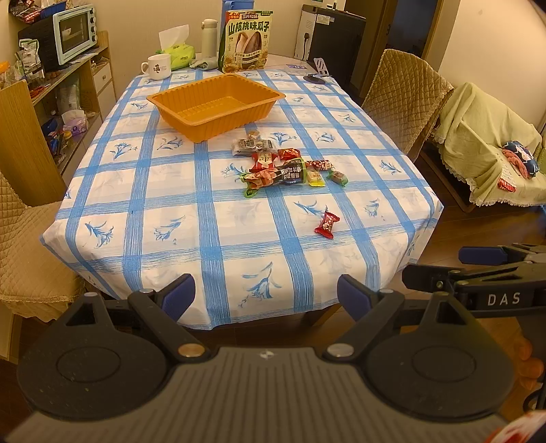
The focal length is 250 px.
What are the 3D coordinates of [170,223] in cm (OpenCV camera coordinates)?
(-14.5, 1.2, 36.7)

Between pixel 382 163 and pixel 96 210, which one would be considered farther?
pixel 382 163

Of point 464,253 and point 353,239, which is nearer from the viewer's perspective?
point 464,253

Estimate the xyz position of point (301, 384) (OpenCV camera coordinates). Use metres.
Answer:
(0.008, 0.038, 0.048)

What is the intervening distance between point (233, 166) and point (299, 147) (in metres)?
0.159

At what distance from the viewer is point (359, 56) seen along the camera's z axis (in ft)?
8.365

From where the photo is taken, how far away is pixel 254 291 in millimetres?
319

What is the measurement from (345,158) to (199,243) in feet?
1.202

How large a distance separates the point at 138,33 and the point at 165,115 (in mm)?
1220

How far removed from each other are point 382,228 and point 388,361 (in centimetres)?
40.1

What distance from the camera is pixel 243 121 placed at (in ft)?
1.813

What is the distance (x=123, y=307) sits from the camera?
8.2cm

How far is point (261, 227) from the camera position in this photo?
1.255 ft

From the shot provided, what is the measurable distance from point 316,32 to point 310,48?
0.101 metres

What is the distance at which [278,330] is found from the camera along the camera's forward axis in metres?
0.968

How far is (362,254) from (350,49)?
1299 mm

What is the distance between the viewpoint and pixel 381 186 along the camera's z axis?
0.488 metres

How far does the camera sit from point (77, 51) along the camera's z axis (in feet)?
2.823

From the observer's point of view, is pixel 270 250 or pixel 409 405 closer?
pixel 409 405

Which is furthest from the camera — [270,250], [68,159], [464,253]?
[68,159]

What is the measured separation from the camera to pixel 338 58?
1.185m

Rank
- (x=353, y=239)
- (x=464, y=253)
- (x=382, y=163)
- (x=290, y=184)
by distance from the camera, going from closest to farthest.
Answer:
(x=464, y=253) → (x=353, y=239) → (x=290, y=184) → (x=382, y=163)

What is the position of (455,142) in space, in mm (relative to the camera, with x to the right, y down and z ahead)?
(1563, -602, 1609)
